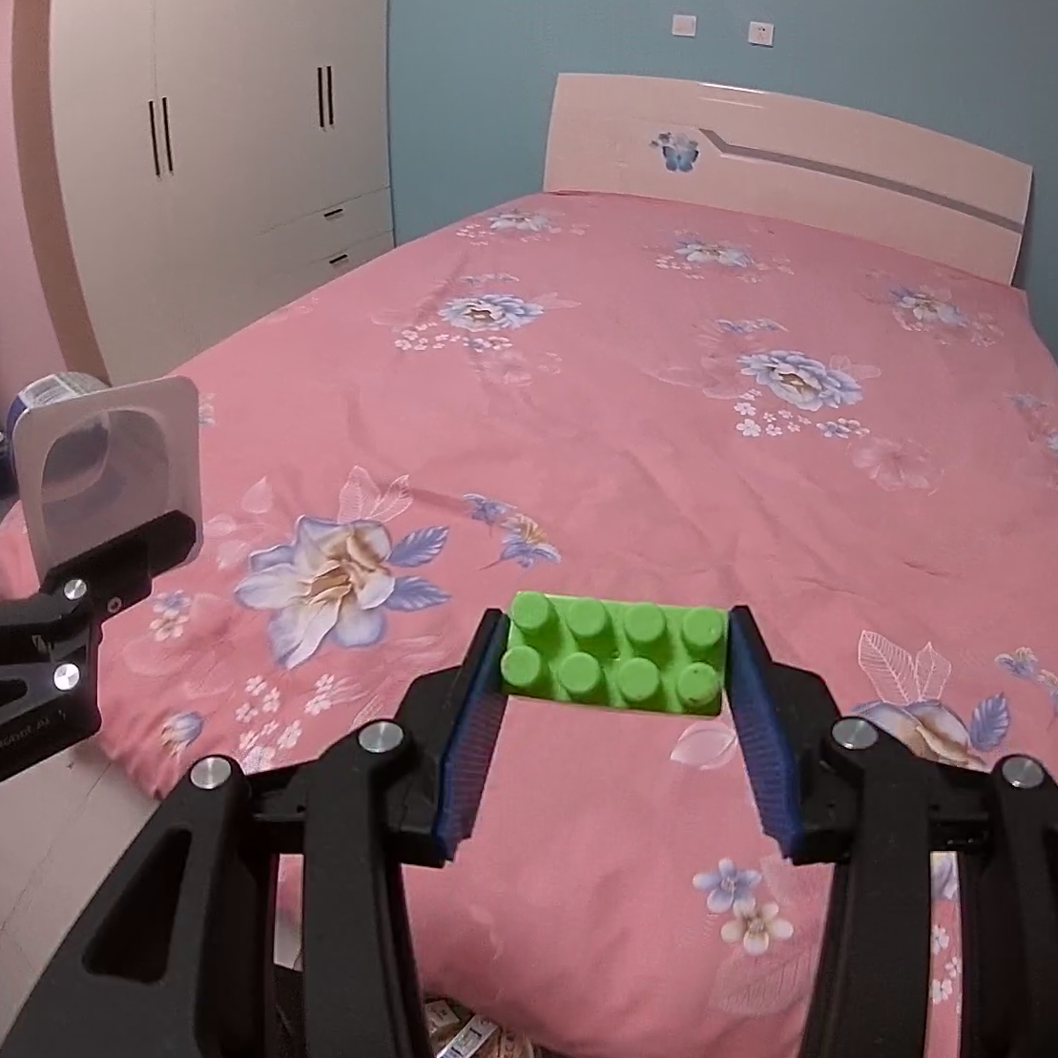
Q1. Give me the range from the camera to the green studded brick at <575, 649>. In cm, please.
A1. 10.6cm.

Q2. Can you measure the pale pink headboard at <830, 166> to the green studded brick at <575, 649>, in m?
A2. 2.068m.

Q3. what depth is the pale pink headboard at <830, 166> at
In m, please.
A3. 1.683m.

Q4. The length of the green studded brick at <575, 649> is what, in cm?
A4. 4.1cm.

